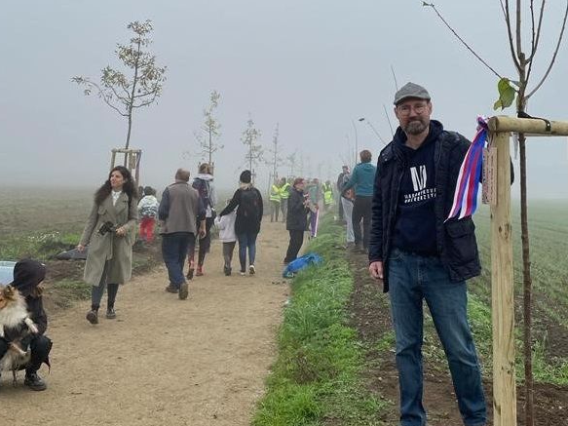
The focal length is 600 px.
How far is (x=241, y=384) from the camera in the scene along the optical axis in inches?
233

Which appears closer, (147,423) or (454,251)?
(454,251)

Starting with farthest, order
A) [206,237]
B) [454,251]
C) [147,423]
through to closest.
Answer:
[206,237] → [147,423] → [454,251]

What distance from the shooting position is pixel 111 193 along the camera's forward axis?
26.7 feet

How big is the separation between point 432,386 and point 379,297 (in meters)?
3.68

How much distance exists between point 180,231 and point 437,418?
252 inches

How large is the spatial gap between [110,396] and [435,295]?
3.35 metres

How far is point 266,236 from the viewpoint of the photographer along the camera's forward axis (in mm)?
20745

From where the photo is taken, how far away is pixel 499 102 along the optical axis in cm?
304

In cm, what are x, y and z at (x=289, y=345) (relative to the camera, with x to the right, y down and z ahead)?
(7, 154, 699)

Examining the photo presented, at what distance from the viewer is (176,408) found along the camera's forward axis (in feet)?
17.3

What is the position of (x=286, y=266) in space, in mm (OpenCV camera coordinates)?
(64, 1125, 12603)

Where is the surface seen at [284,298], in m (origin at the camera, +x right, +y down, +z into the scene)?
(0.02, 1.46, 10.25)

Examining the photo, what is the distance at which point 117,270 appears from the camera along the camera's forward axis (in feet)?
26.8

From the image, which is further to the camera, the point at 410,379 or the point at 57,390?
the point at 57,390

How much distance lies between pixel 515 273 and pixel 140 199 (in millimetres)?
9442

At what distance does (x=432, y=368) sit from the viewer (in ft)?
18.3

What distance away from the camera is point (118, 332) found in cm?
778

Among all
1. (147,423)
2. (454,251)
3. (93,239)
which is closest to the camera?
(454,251)

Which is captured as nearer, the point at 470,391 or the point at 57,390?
the point at 470,391

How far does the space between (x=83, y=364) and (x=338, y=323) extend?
9.71ft

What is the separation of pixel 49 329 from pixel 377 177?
18.1 ft

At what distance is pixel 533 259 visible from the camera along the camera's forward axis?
16283mm
